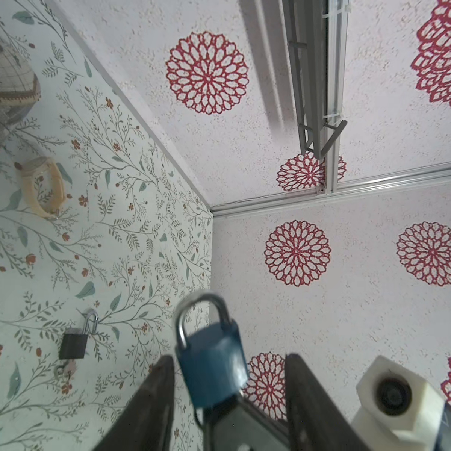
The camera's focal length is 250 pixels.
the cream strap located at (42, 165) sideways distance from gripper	23.8 cm to the left.
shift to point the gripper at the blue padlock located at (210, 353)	0.7 cm to the left, then 0.7 cm up.
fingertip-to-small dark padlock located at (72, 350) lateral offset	20.4 cm to the left.
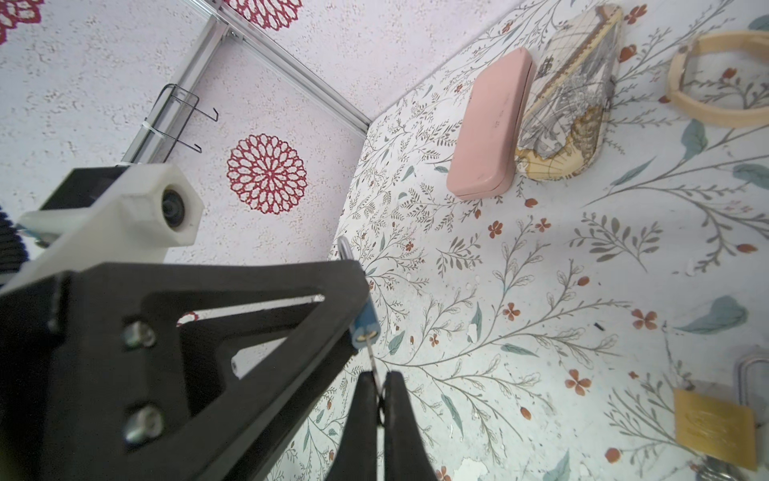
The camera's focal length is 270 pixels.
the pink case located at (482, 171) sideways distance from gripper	10.5 cm to the right.
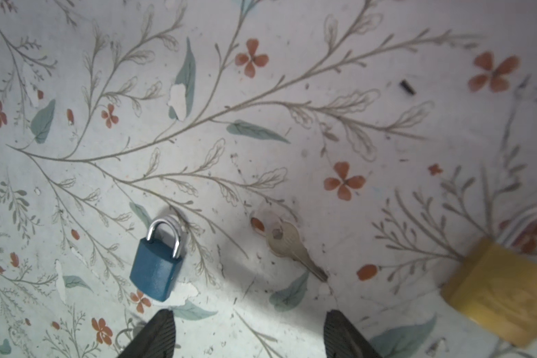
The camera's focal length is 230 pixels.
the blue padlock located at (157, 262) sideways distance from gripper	4.7 cm to the left.
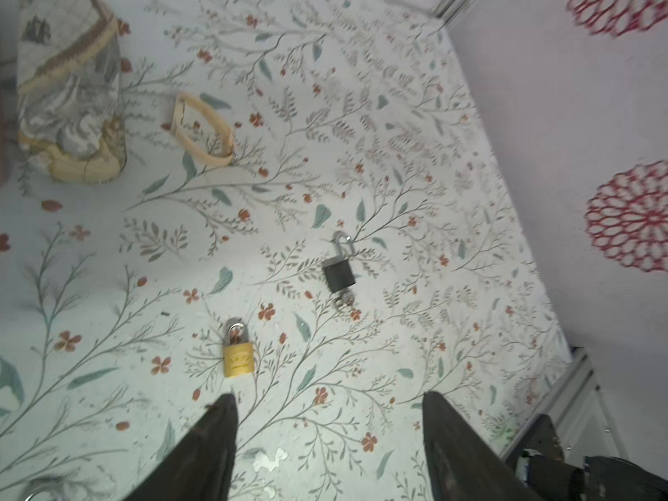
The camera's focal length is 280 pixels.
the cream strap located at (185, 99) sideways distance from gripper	13.7 cm to the left.
